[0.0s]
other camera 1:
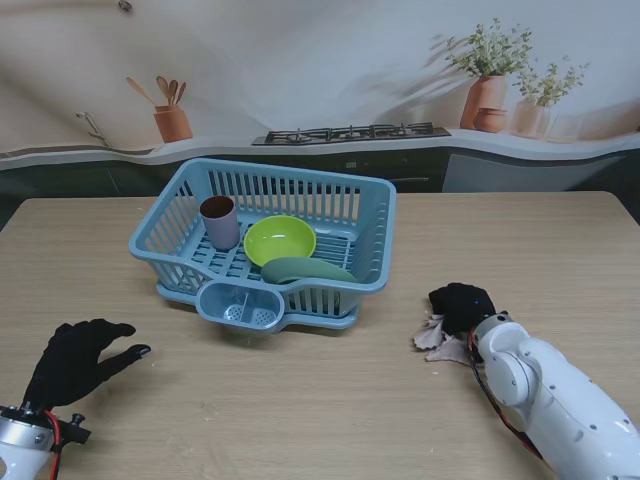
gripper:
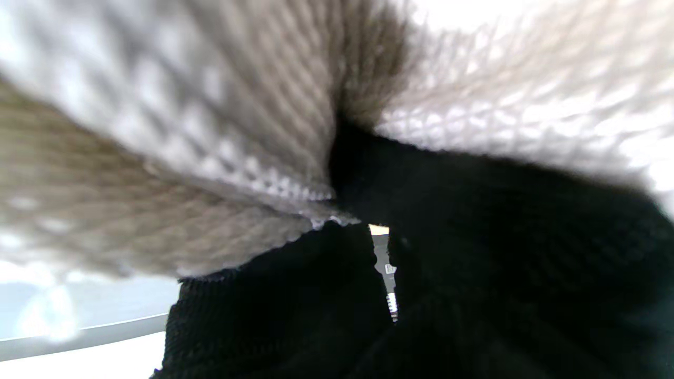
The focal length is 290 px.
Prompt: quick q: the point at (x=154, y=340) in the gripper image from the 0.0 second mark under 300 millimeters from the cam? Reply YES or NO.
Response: NO

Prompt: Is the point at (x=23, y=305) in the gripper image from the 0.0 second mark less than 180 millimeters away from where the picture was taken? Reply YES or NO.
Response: NO

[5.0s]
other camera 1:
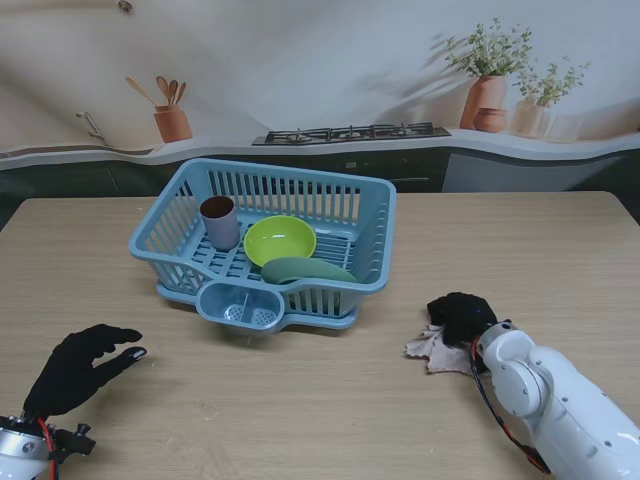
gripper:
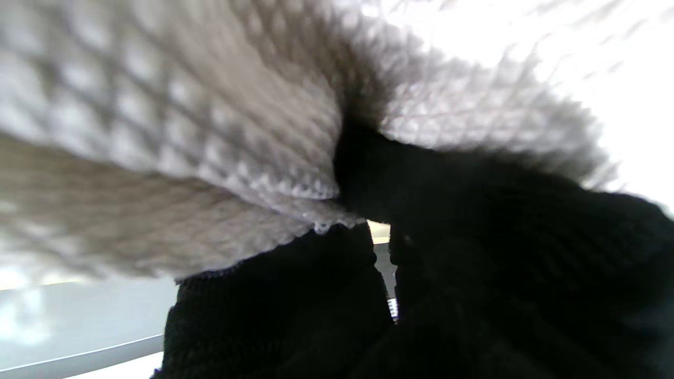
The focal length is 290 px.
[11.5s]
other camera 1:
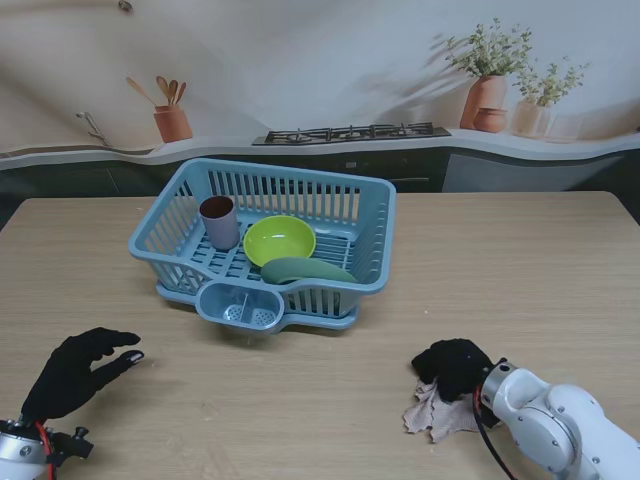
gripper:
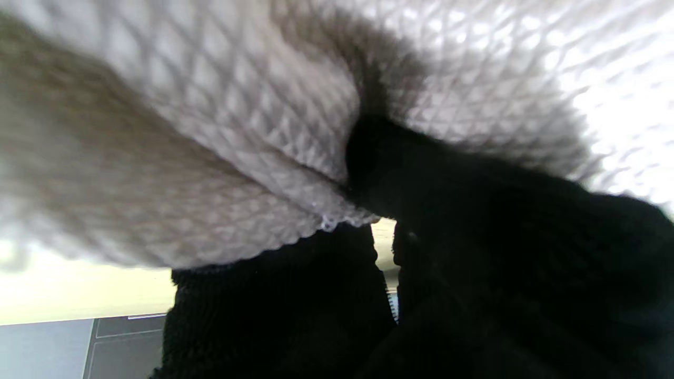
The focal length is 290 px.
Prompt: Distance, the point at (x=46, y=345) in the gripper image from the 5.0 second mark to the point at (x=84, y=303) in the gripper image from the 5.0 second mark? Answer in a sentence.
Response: From the point at (x=46, y=345) in the gripper image from the 5.0 second mark to the point at (x=84, y=303) in the gripper image from the 5.0 second mark it is 69 millimeters.

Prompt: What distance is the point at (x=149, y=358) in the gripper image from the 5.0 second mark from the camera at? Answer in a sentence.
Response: The point at (x=149, y=358) in the gripper image from the 5.0 second mark has a depth from the camera of 438 millimeters.

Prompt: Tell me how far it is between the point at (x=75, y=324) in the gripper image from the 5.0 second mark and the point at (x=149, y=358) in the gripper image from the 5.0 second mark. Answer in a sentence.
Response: The estimated distance from the point at (x=149, y=358) in the gripper image from the 5.0 second mark to the point at (x=75, y=324) in the gripper image from the 5.0 second mark is 117 millimeters.

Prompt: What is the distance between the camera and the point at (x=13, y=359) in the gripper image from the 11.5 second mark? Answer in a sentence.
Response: From where the picture was taken, the point at (x=13, y=359) in the gripper image from the 11.5 second mark is about 403 millimeters away.

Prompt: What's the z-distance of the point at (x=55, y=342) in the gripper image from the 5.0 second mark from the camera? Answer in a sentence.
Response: From where the picture was taken, the point at (x=55, y=342) in the gripper image from the 5.0 second mark is about 410 millimeters away.

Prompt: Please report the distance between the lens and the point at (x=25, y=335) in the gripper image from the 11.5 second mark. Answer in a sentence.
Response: The distance from the camera to the point at (x=25, y=335) in the gripper image from the 11.5 second mark is 414 millimeters.

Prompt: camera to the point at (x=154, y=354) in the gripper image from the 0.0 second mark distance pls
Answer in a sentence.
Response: Along the camera's viewing axis, the point at (x=154, y=354) in the gripper image from the 0.0 second mark is 434 millimeters out.

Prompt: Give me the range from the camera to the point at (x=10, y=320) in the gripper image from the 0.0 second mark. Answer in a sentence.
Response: The distance from the camera to the point at (x=10, y=320) in the gripper image from the 0.0 second mark is 392 millimeters.

